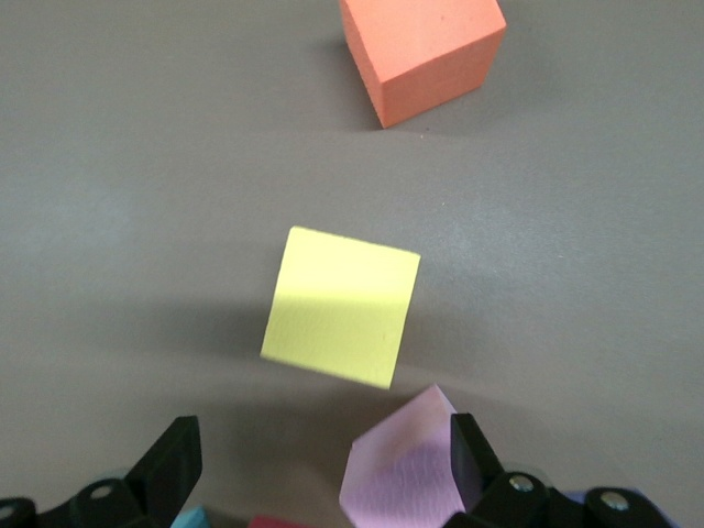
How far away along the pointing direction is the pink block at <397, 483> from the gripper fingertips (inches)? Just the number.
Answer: 0.4
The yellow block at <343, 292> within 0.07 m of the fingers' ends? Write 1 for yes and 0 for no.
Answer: 1
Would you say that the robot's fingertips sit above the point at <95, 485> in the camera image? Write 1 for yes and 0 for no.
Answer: 1
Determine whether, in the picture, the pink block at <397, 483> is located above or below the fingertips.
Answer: below
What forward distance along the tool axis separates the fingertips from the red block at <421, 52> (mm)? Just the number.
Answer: 49
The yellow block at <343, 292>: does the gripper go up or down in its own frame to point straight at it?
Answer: up
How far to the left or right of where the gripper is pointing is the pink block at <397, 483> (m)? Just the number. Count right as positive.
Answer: +0.029
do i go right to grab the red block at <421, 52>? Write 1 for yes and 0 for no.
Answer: 1
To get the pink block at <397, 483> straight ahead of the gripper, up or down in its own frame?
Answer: down
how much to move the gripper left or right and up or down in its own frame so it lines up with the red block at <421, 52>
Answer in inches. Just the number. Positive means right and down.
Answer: [+1.7, -6.0]
